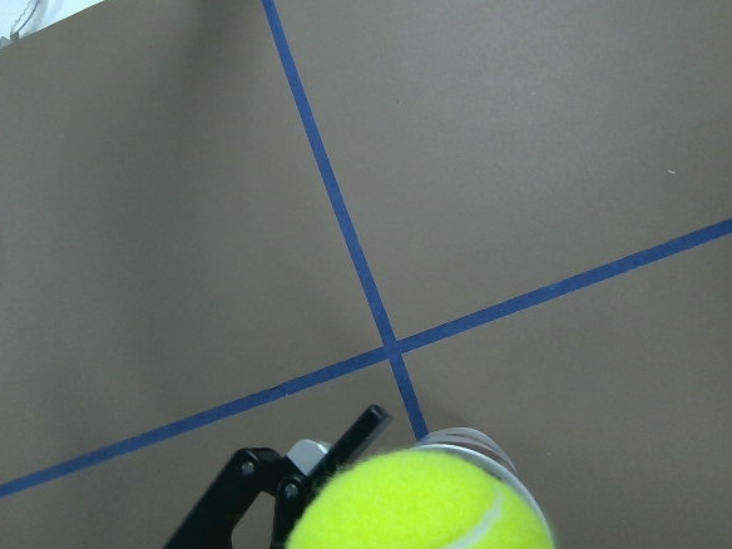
<question>Of the two, the point at (688,430) and the point at (75,192), which one is farther back?</question>
<answer>the point at (75,192)</answer>
<question>How far does the camera sit from the point at (716,204)?</question>
<answer>40.9 cm</answer>
<question>How far is the point at (688,430) away from the point at (74,275)?</question>
<answer>48.5 cm</answer>
<question>which of the point at (108,53) and the point at (563,186) does the camera see from farther away</question>
<answer>the point at (108,53)</answer>
<question>How far does the camera sit from the point at (74,275)?</question>
<answer>49.1 cm</answer>
<question>Is distance camera to the point at (36,488) smaller than 21 cm?</question>
<answer>no</answer>
